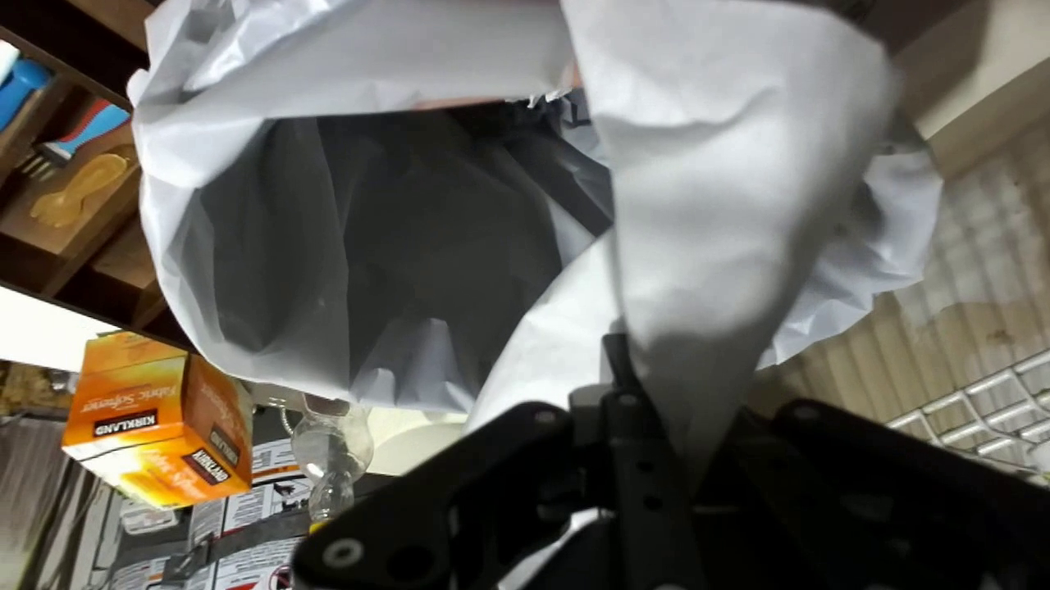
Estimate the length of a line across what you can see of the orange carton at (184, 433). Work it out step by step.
Physical size ≈ 19.0 cm
Opposite edges: (73, 395), (252, 456)
Apparent size = √((252 - 73)² + (456 - 395)²) = 189 px
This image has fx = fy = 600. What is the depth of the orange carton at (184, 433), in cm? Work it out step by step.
Depth = focal length · physical size / apparent size = 600 · 19.0 / 189 = 60.3 cm
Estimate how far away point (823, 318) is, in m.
0.303
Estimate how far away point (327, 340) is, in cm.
24.8
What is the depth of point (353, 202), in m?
0.302
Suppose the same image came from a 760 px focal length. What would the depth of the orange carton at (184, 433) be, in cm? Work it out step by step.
Depth = focal length · physical size / apparent size = 760 · 19.0 / 189 = 76.4 cm
